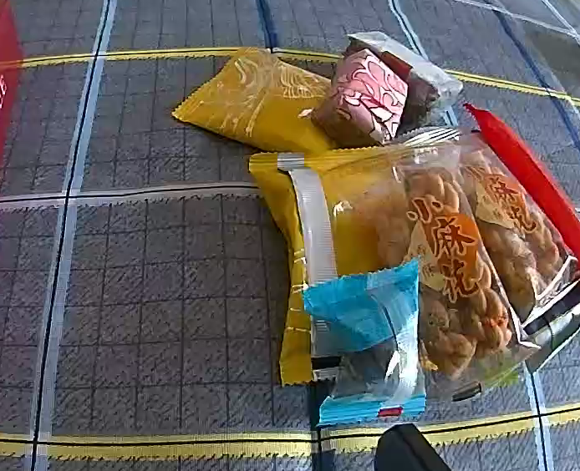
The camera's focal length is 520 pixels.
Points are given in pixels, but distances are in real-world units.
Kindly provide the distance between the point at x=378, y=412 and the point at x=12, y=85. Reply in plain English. The point at x=378, y=412 and the point at x=12, y=85 sit about 23.7 cm from each other.
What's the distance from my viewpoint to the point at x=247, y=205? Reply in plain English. From where the picture was taken, the point at x=247, y=205 is about 22.5 cm away.
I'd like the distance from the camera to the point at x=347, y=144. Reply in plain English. Seen from the camera, the point at x=347, y=144 lies at a depth of 23.3 cm.
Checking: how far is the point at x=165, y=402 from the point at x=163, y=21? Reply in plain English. The 3D distance between the point at x=165, y=402 and the point at x=163, y=21 comes to 23.8 cm.
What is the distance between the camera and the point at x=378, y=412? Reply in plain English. The picture puts the point at x=378, y=412 at a depth of 17.3 cm.
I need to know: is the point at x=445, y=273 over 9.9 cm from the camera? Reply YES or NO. YES
